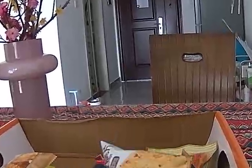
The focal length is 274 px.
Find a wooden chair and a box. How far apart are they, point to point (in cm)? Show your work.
Wooden chair: at (193, 67), depth ~ 119.5 cm
Box: at (4, 153), depth ~ 36.3 cm
Offset in the image plane ~ 49.0 cm
Depth offset = 119.5 - 36.3 = 83.2 cm
Straight-line distance = sqrt(offset in the image plane**2 + depth offset**2) = sqrt(49.0**2 + 83.2**2) = 96.6 cm
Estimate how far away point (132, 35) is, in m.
4.801
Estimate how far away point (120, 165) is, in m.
0.129
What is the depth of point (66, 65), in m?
2.950
